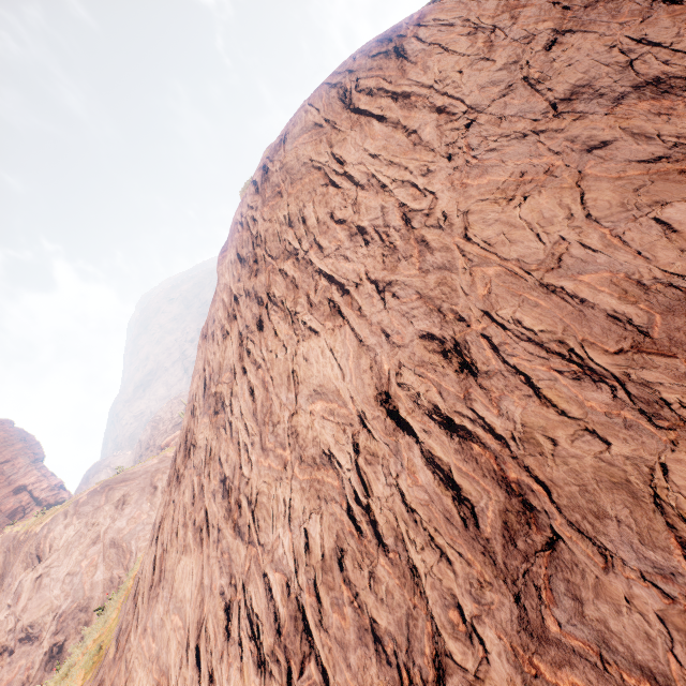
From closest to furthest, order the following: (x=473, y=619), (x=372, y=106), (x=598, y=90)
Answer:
(x=473, y=619) < (x=598, y=90) < (x=372, y=106)

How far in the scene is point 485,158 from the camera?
11.8ft

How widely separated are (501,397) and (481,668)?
5.94 feet

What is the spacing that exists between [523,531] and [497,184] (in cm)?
309

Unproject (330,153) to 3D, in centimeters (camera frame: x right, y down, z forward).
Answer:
(-19, -287, 520)

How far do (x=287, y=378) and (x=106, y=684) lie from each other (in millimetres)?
6619

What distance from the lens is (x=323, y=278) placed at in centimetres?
473

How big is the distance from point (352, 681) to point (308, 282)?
14.0 ft

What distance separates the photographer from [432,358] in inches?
129

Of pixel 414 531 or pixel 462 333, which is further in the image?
pixel 462 333

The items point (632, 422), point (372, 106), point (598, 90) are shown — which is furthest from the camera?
point (372, 106)

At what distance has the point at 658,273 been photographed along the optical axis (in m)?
2.45

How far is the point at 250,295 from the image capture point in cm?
654

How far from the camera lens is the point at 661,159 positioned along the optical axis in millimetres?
2779

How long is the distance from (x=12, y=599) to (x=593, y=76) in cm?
3348

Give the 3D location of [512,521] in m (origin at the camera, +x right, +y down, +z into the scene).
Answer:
(1.20, 1.26, 2.42)

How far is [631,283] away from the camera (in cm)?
251

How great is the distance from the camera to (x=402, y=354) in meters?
3.53

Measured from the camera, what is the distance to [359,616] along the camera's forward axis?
2.95 metres

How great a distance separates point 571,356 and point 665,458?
2.67ft

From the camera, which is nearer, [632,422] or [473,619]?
[632,422]

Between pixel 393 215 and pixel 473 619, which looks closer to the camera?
pixel 473 619

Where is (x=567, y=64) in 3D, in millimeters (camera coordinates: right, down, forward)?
(2254, -2792, 3443)
